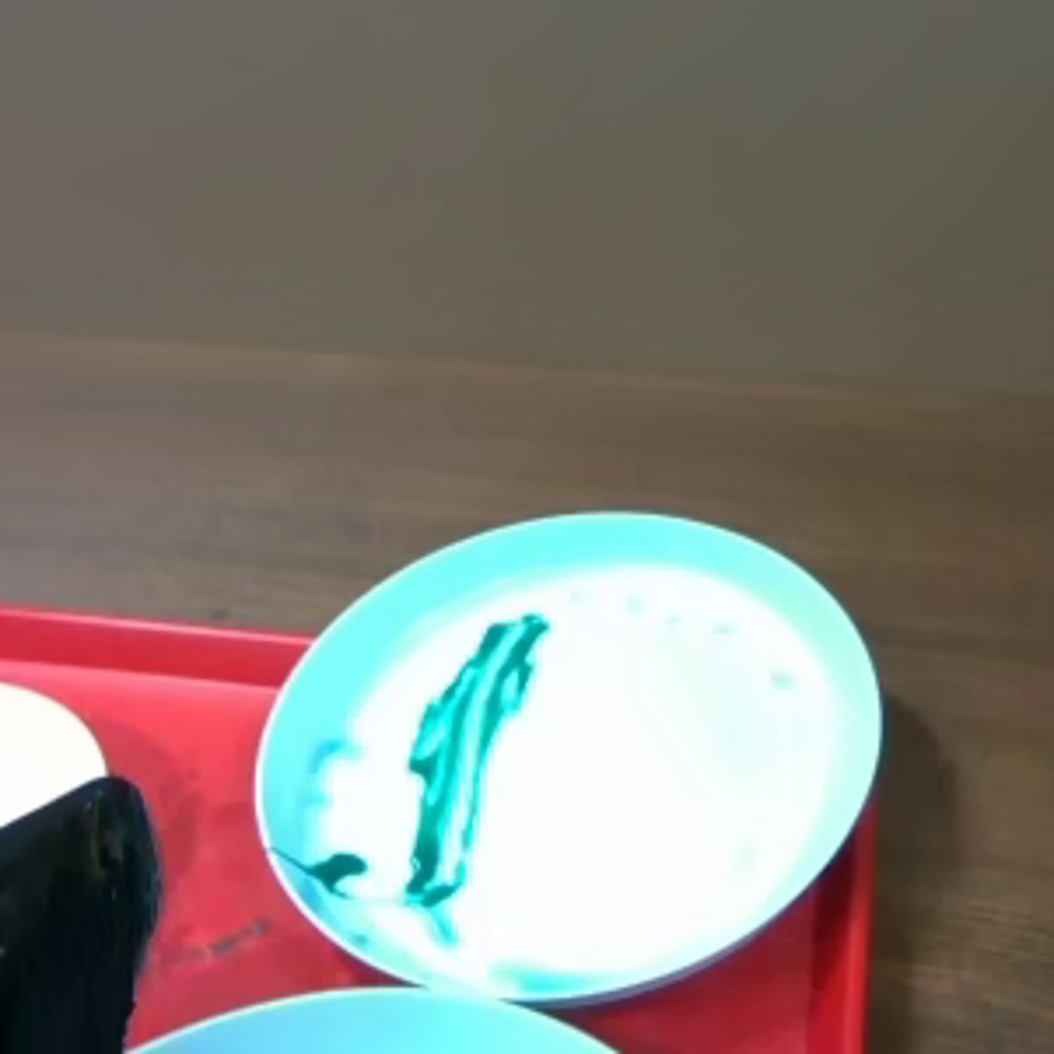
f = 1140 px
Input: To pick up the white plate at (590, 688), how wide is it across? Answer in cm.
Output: Roughly 17.9 cm.
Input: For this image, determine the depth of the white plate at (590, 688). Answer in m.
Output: Roughly 0.373 m.
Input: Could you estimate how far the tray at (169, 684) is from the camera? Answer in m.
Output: Roughly 0.404 m.
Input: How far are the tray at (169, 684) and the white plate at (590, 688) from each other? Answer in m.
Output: Roughly 0.157 m.
